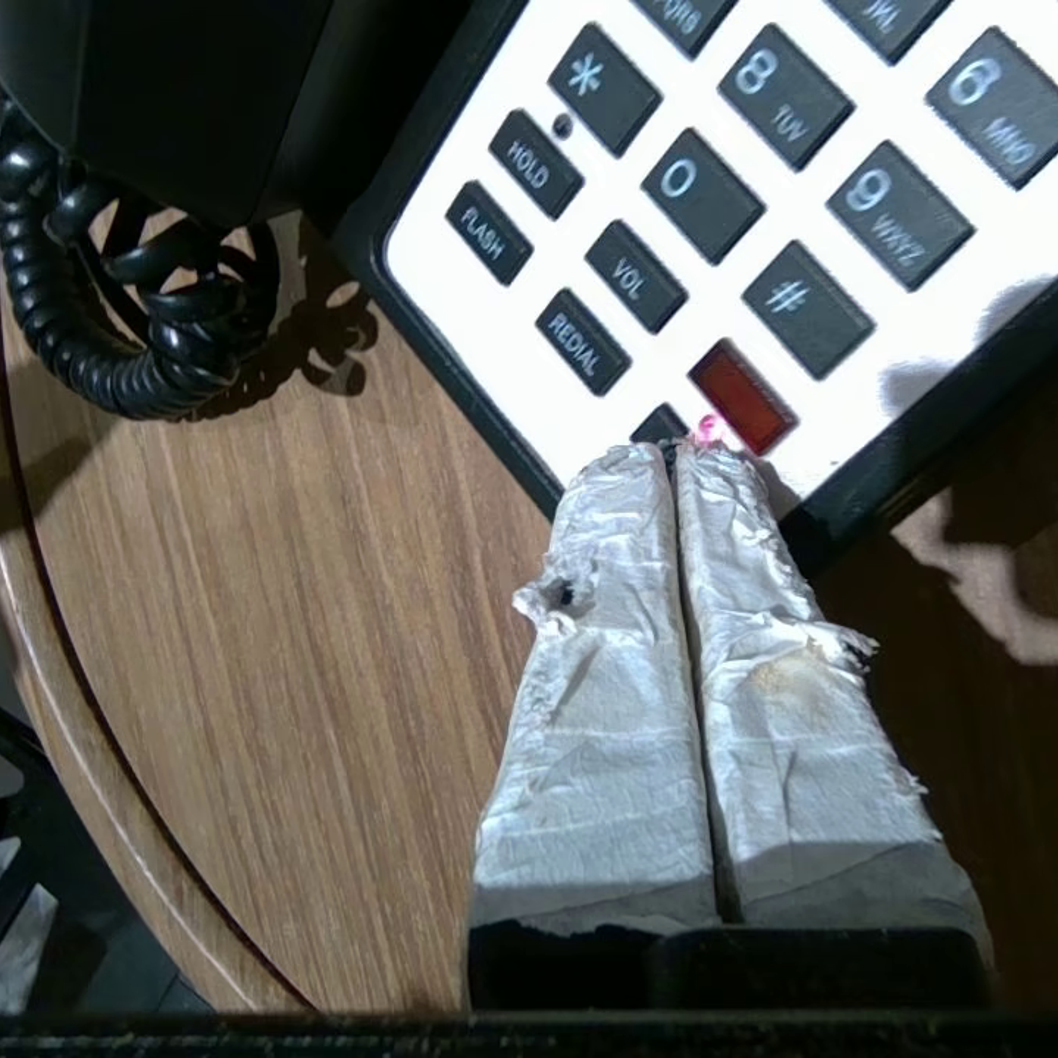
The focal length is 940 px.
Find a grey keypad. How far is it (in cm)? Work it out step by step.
Position in the image: (788, 100)
Endpoints: (741, 54), (825, 138)
Span in the image = sqrt((825 - 741)^2 + (138 - 54)^2) = 119 px
Real span ≈ 1.5 cm
Distance = focal length * real span / span in the image = 940 * 1.5 / 119 = 11.8 cm
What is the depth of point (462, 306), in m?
0.14
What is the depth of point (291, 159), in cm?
13.6
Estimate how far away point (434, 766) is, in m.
0.20
